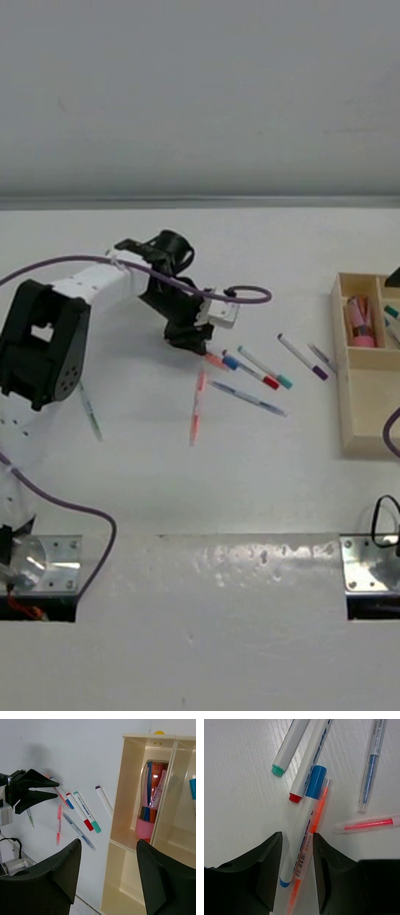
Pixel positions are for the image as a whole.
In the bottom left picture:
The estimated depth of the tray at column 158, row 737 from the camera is 187 mm.
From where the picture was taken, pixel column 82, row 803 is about 412 mm away.
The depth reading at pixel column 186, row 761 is 221 mm.
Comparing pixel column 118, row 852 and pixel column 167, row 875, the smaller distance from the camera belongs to pixel column 167, row 875.
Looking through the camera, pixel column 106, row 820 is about 372 mm away.
